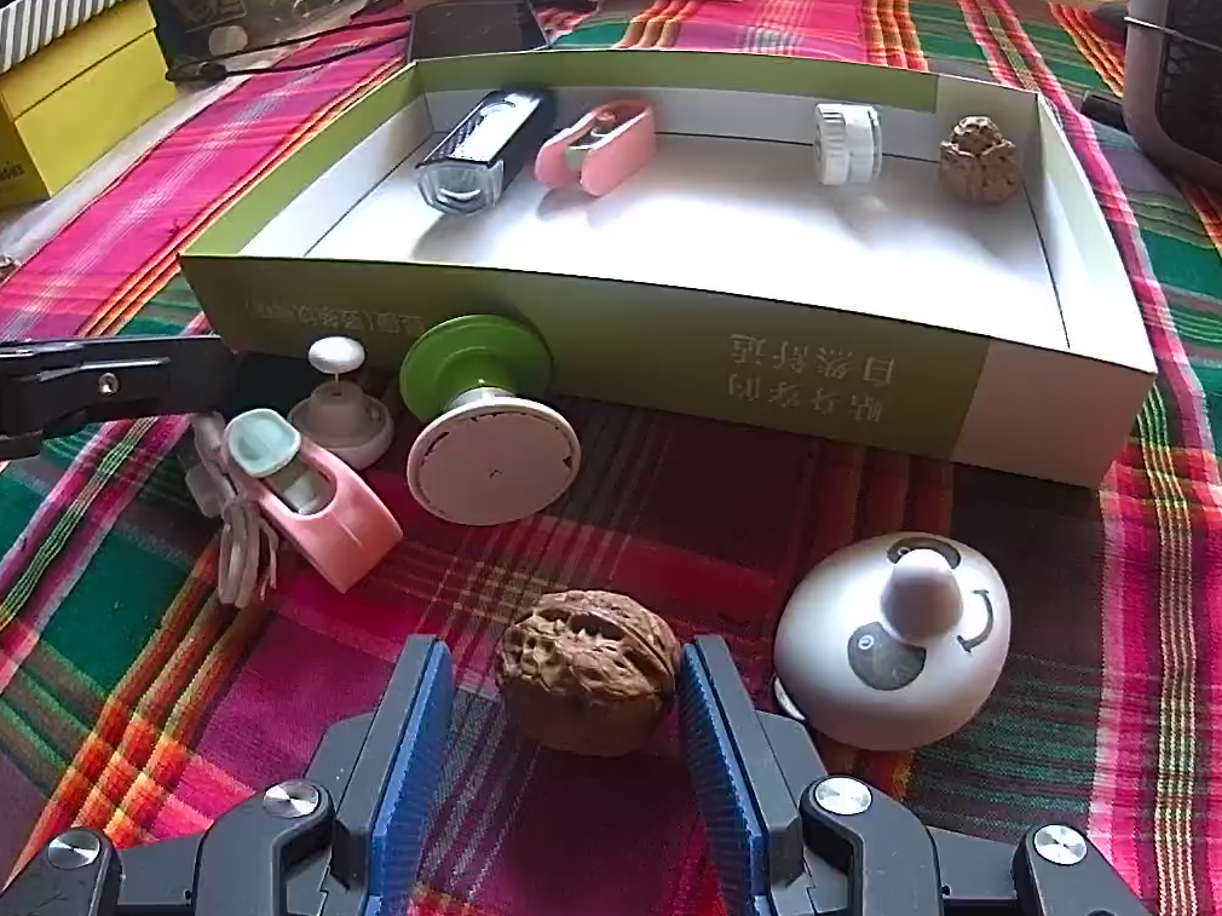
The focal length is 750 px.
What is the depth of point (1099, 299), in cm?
13.9
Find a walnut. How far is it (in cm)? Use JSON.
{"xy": [586, 669], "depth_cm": 10.8}
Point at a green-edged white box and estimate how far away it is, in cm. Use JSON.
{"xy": [682, 364], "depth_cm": 15.2}
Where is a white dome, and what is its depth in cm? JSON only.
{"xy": [894, 637], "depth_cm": 10.4}
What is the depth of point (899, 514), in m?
0.14
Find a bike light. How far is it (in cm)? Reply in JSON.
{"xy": [478, 149], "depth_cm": 22.3}
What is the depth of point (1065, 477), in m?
0.13
